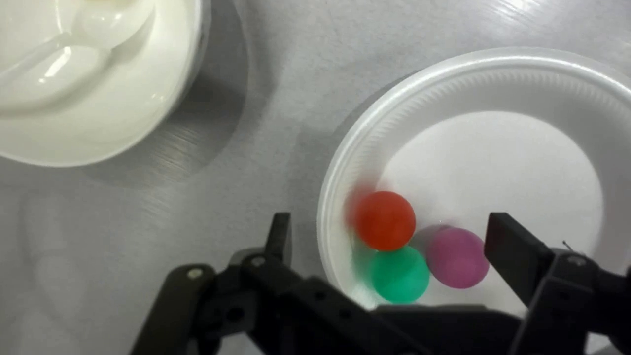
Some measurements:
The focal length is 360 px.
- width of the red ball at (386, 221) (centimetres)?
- 4.1cm.
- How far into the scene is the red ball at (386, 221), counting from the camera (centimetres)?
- 22.5cm.
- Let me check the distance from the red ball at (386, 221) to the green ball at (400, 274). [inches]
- 1.4in.
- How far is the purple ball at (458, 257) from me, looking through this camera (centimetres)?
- 22.6cm.
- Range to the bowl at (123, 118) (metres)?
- 0.232m.
